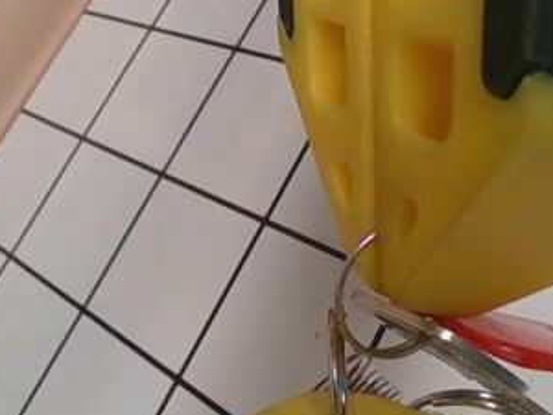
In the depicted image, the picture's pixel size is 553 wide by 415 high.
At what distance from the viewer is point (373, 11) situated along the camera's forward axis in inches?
2.99

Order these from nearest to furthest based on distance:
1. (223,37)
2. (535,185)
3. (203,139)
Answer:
(535,185), (203,139), (223,37)

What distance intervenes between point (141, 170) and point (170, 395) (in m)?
0.161

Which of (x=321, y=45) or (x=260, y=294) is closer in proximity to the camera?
(x=321, y=45)

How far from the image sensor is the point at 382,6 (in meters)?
0.074

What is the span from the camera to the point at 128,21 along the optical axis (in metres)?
0.587

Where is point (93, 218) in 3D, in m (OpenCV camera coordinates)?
(-0.125, 0.007, 0.510)

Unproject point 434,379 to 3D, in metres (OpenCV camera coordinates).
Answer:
(0.073, 0.079, 0.336)

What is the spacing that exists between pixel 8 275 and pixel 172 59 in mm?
194

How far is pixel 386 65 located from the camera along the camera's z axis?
0.075m

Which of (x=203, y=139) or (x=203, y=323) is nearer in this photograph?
(x=203, y=323)

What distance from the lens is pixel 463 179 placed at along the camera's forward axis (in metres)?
0.067

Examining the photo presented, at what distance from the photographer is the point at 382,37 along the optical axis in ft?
0.245

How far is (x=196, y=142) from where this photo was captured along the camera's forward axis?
19.00 inches

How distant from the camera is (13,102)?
63.1 centimetres

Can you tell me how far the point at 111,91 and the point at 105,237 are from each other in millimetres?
127

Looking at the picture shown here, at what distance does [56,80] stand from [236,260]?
0.281 meters

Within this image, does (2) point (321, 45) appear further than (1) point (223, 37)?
No

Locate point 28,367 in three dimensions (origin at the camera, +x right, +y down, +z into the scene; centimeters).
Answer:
(-15.8, 10.2, 48.5)

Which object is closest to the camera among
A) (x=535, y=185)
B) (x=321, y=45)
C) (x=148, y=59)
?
(x=535, y=185)

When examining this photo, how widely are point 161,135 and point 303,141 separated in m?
0.122

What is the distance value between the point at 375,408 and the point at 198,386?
13.01 inches

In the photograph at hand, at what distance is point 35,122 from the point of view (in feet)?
1.971
